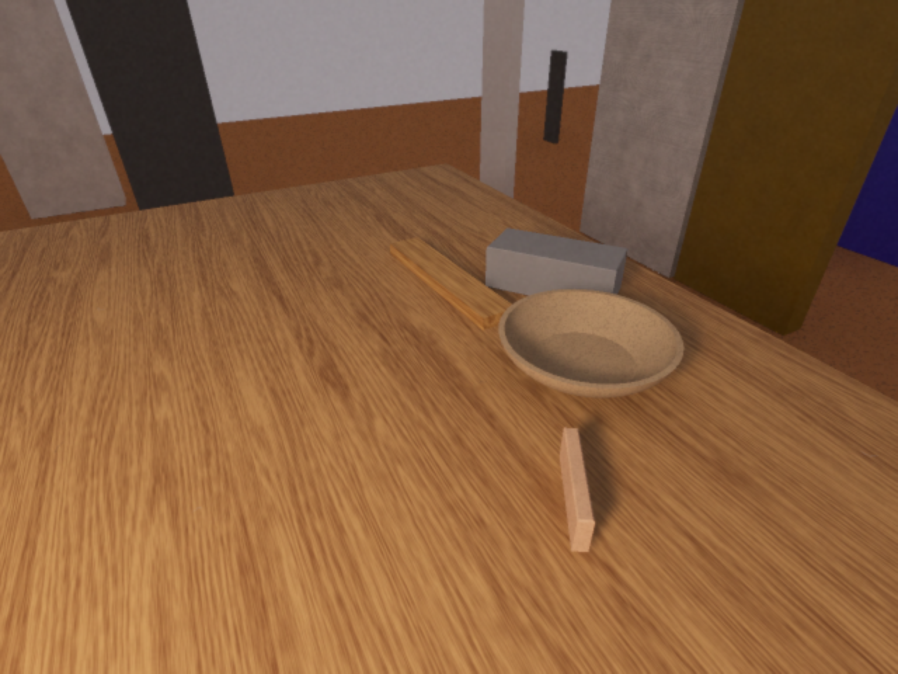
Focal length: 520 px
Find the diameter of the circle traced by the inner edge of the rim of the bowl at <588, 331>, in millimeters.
106 mm

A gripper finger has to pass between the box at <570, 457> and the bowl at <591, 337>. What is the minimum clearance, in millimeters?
27 mm

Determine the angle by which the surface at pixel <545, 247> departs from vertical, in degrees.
90 deg

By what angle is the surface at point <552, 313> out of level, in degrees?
45 deg

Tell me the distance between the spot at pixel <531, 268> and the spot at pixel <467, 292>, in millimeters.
54 mm

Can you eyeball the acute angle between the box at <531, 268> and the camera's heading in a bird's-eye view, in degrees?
63 deg

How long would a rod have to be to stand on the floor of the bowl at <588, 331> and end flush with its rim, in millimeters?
22 mm

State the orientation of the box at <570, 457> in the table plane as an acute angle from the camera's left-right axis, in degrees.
85 deg

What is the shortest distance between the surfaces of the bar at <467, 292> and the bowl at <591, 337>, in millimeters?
22 mm

